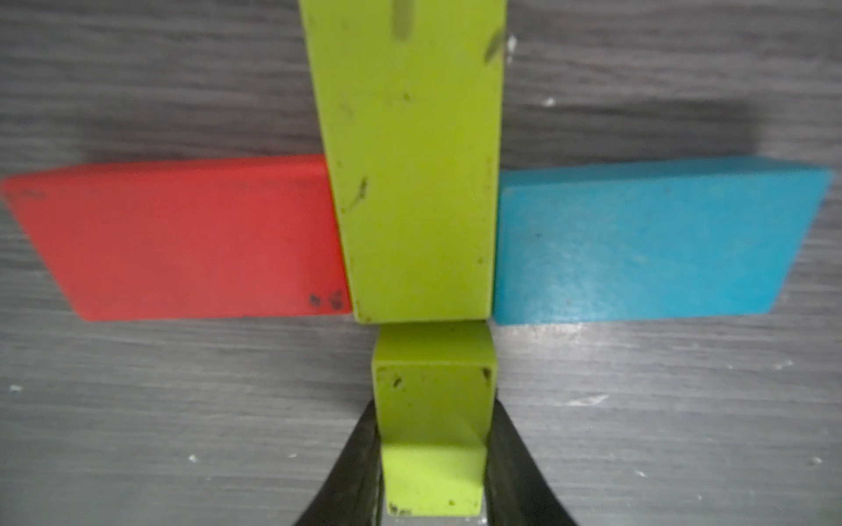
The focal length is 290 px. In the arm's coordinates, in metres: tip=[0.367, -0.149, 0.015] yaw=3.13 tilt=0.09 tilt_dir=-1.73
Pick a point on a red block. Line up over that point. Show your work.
Red block: at (182, 236)
Spot straight below the gripper: (428, 419)
Gap right in the image ≈ -0.048 m
Gap up in the image ≈ 0.064 m
Image right, in the arm's axes = (cos(yaw), sin(yaw)) = (cos(3.13), sin(3.13)) = (-1.000, 0.012)
Image up, in the arm's axes = (-sin(yaw), cos(yaw)) = (-0.012, -1.000)
Move = gap right × image right + gap up × image up = -0.048 × (-1.000, 0.012) + 0.064 × (-0.012, -1.000) = (0.047, -0.065) m
New position = tip + move = (0.367, -0.149) + (0.047, -0.065) = (0.414, -0.214) m
Distance to move = √(0.047² + (-0.065)²) = 0.080 m
Lined up before the move (within 0.02 m)? 0.080 ≥ 0.02, so no
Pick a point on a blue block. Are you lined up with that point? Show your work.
Blue block: at (638, 246)
Spot straight below the gripper: (428, 419)
Gap right in the image ≈ 0.041 m
Gap up in the image ≈ 0.062 m
Image right, in the arm's axes = (cos(yaw), sin(yaw)) = (cos(3.13), sin(3.13)) = (-1.000, 0.012)
Image up, in the arm's axes = (-sin(yaw), cos(yaw)) = (-0.012, -1.000)
Move = gap right × image right + gap up × image up = 0.041 × (-1.000, 0.012) + 0.062 × (-0.012, -1.000) = (-0.042, -0.062) m
New position = tip + move = (0.367, -0.149) + (-0.042, -0.062) = (0.325, -0.211) m
Distance to move = √((-0.042)² + (-0.062)²) = 0.075 m
Lined up (within 0.02 m)? 0.075 ≥ 0.02, so no
